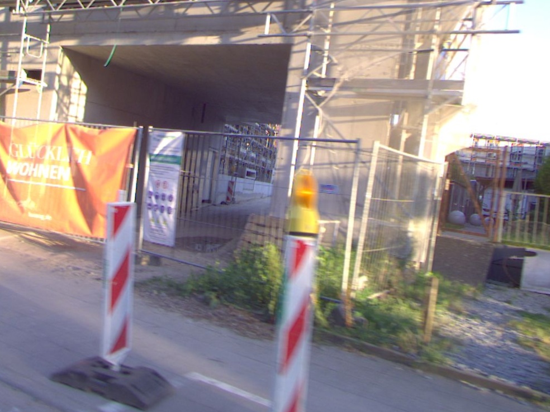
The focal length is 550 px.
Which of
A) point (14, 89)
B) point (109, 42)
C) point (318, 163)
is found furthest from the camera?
point (14, 89)

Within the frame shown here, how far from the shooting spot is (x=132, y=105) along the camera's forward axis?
16453 millimetres

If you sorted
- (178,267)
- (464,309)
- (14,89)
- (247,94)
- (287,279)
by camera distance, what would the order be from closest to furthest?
(287,279) → (464,309) → (178,267) → (14,89) → (247,94)

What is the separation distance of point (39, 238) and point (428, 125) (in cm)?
683

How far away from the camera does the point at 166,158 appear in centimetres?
787

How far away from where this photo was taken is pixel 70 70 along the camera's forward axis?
14.2 meters

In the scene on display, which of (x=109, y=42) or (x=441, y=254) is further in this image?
(x=109, y=42)

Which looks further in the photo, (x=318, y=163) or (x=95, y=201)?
(x=318, y=163)

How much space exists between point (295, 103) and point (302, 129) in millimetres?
523

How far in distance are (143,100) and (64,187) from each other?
8.74m

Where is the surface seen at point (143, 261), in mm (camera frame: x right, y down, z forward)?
(-1945, 787, 8033)

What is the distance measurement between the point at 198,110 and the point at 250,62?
914cm

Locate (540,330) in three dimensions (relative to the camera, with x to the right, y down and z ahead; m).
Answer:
(3.10, 1.40, 6.89)

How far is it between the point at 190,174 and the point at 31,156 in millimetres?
11948

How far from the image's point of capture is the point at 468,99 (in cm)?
826

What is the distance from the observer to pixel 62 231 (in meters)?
8.66

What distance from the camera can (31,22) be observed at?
14329 mm

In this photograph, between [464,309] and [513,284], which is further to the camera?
[513,284]

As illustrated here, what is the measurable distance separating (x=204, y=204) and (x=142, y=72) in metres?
9.23

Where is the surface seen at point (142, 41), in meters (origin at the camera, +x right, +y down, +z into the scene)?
(-3.11, -3.71, 12.50)

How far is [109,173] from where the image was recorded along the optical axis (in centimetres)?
834

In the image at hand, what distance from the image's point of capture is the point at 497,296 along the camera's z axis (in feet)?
30.4

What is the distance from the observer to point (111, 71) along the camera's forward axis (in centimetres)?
1548
